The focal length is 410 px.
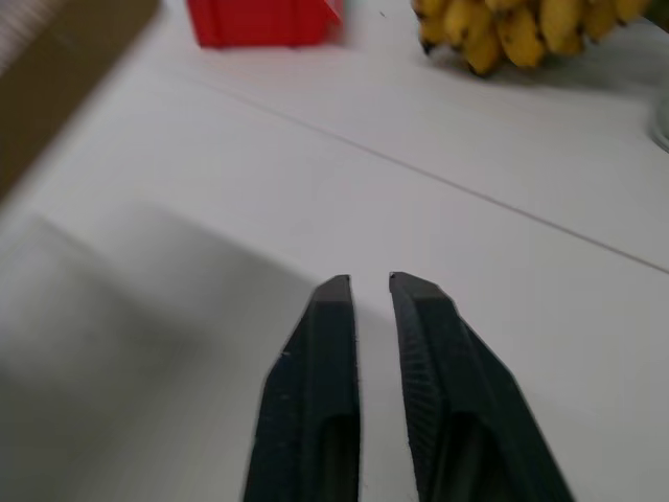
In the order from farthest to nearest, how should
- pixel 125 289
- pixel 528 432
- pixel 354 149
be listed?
pixel 354 149
pixel 125 289
pixel 528 432

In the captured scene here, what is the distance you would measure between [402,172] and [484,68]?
0.15 meters

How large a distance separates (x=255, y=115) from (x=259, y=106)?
1.6 cm

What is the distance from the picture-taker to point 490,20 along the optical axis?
324 mm

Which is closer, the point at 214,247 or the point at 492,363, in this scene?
the point at 492,363

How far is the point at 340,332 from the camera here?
7.0 centimetres

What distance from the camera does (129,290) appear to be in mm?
210

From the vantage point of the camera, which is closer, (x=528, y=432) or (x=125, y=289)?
(x=528, y=432)

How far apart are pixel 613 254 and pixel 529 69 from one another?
0.22 metres

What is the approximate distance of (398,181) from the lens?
10.49 inches

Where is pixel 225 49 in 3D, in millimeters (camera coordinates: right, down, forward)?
(-106, -206, 419)

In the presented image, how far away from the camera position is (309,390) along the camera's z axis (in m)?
0.06

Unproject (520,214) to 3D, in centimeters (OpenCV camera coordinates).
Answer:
(11.2, -2.1, 24.2)

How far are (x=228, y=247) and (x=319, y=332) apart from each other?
6.58 inches

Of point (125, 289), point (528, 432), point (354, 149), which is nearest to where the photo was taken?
point (528, 432)

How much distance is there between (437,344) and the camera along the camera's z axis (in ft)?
0.22

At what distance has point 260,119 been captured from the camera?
12.87 inches

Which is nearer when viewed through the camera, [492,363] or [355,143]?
[492,363]

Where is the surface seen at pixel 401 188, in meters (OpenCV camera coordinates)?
(0.046, -0.039, 0.261)

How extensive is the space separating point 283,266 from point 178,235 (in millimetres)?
68

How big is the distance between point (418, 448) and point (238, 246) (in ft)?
0.58

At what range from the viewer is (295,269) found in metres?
0.21

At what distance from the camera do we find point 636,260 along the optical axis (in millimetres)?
217
